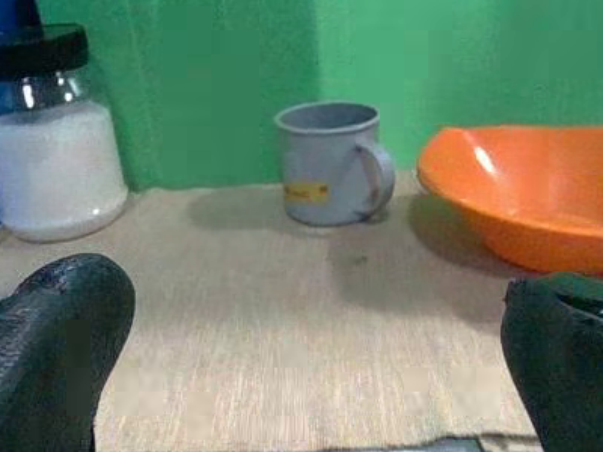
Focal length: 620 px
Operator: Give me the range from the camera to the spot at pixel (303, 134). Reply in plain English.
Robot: The estimated depth of the spot at pixel (303, 134) from the camera is 0.458 m.
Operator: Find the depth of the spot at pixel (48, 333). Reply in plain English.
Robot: The distance between the lens and the spot at pixel (48, 333) is 0.071 m.
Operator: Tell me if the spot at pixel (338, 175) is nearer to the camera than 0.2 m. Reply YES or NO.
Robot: NO
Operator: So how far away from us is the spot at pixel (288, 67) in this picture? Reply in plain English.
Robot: Relative to the camera, the spot at pixel (288, 67) sits at a depth of 0.538 m.
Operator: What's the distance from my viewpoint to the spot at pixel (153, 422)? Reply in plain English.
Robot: In camera coordinates, the spot at pixel (153, 422) has a depth of 0.293 m.
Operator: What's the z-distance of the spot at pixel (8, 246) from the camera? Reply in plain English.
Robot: In this image, the depth of the spot at pixel (8, 246) is roughly 0.491 m.
